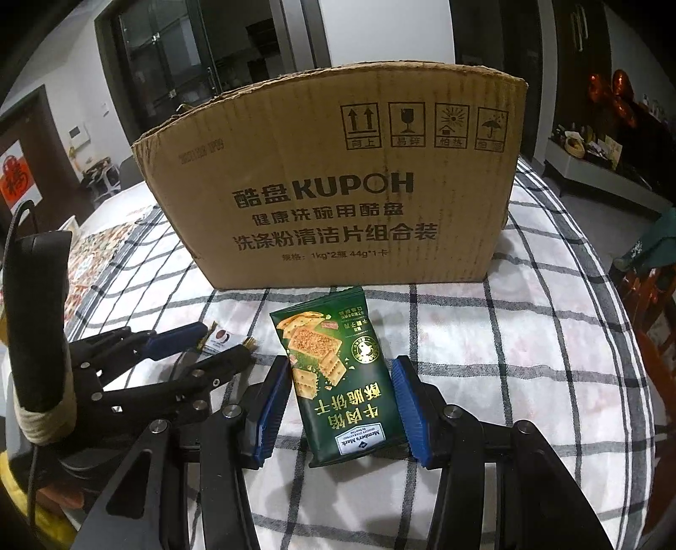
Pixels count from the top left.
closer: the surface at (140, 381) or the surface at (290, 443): The surface at (290, 443).
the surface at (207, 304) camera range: 0.214 m.
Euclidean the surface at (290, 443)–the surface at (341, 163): 0.157 m.
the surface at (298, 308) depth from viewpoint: 0.137 m.
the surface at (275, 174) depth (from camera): 0.127 m.
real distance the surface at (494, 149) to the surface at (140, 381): 0.304 m.
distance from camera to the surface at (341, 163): 0.120 m.
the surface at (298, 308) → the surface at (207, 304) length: 0.126 m.
